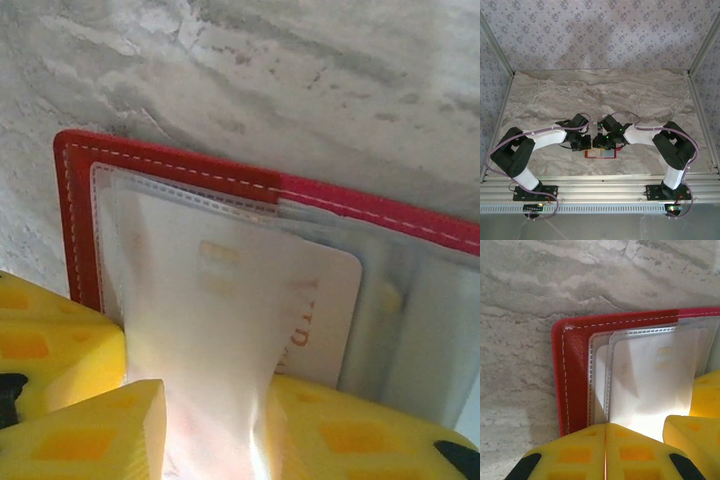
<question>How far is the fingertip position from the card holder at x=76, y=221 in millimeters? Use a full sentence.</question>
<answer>The straight-line distance between the gripper tips and the card holder at x=76, y=221 is 60 millimeters.</answer>
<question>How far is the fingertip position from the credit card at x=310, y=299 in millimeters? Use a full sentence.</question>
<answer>The straight-line distance between the gripper tips and the credit card at x=310, y=299 is 30 millimeters.</answer>
